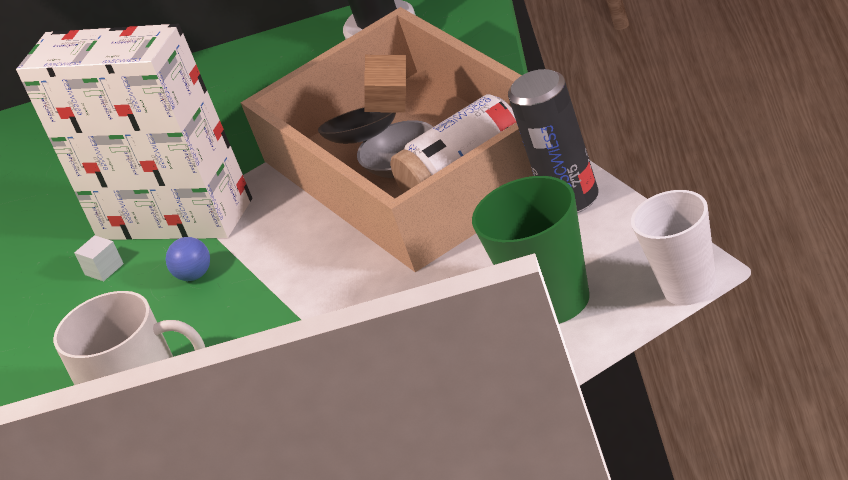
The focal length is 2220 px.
Give me the range from the camera to the bowl located at (356, 126).
A. 15.0 ft B. 7.3 ft C. 30.5 ft D. 3.6 ft
B
Please tell me the depth of the block located at (99, 258) as seen from the camera.
A. 27.2 ft B. 7.2 ft C. 3.7 ft D. 14.0 ft
B
Which has more distance from the camera: the surface at (673, 32) or the can located at (553, 132)?
A. the can located at (553, 132) B. the surface at (673, 32)
B
From this vantage point, how far off is the cube located at (385, 83)?
A. 26.7 ft B. 17.2 ft C. 11.0 ft D. 7.1 ft
D
What is the depth separation between the surface at (3, 325) and the surface at (583, 116), the farther of the two?
A. 5.6 ft B. 12.1 ft
A
Looking at this photo, what's the depth of the surface at (234, 195)?
A. 7.2 ft B. 15.2 ft C. 3.4 ft D. 32.1 ft
A
For this image, determine the depth of the surface at (434, 160).
A. 10.6 ft B. 16.5 ft C. 4.4 ft D. 6.8 ft
D
